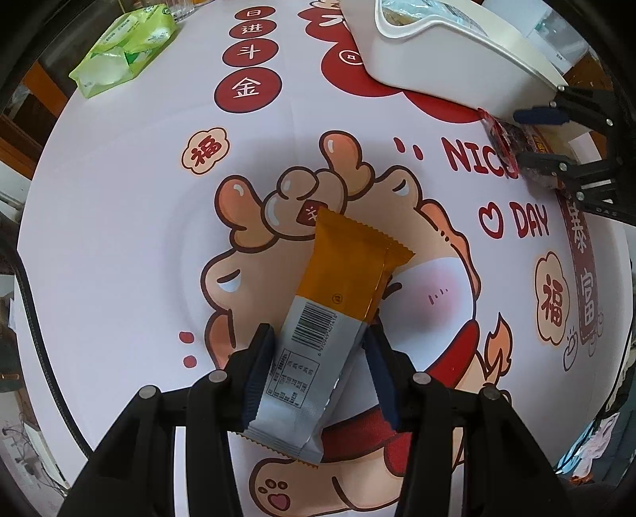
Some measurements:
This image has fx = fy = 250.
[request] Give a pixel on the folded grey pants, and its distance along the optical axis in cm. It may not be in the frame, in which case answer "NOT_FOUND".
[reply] NOT_FOUND
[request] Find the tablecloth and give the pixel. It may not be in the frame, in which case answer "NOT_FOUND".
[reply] (x=120, y=238)
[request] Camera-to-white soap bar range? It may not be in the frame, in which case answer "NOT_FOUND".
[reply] NOT_FOUND
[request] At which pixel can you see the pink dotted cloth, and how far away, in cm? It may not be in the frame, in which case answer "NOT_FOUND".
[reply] NOT_FOUND
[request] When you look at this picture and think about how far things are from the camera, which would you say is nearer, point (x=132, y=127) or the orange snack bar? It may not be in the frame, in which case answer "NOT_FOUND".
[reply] The orange snack bar
